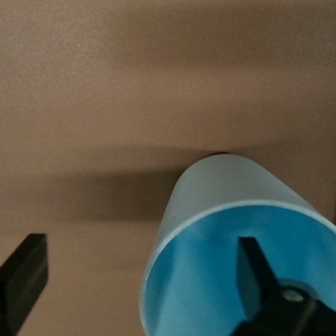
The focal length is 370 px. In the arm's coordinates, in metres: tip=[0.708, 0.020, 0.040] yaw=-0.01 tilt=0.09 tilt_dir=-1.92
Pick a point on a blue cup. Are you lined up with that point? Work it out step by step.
Blue cup: at (238, 199)
Spot straight below the gripper: (149, 216)
Offset right in the picture: about 0.036 m
Offset up in the picture: about 0.043 m
Picture right, in the arm's axes = (cos(yaw), sin(yaw)) = (cos(-0.01), sin(-0.01)) = (1.000, -0.010)
Picture up, in the arm's axes = (-sin(yaw), cos(yaw)) = (0.010, 1.000)
Move = offset right * picture right + offset up * picture up = 0.036 * (1.000, -0.010) + 0.043 * (0.010, 1.000) = (0.036, 0.043) m
New position = tip + move = (0.708, 0.020) + (0.036, 0.043) = (0.744, 0.063) m
Length of the move = sqrt(0.036^2 + 0.043^2) = 0.056 m
Lined up (within 0.02 m)? 0.056 >= 0.02, so no
